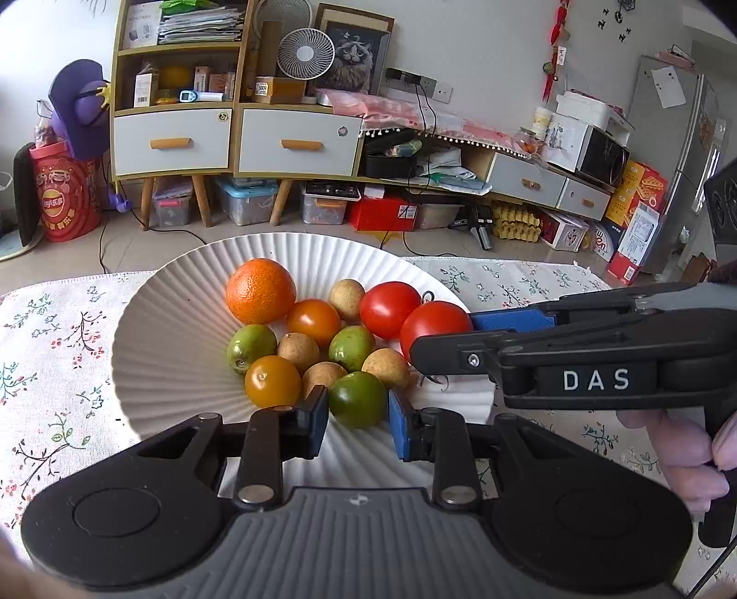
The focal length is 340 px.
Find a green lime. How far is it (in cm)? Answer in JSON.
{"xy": [359, 394], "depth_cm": 14.8}
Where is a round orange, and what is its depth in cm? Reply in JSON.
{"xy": [259, 292], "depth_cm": 18.7}
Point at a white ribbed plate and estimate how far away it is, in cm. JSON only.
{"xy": [172, 373], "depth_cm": 15.4}
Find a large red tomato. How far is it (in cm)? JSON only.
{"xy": [387, 304], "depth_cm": 19.6}
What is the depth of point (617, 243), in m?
1.519
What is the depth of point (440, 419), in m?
0.096
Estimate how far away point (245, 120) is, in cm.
81.2
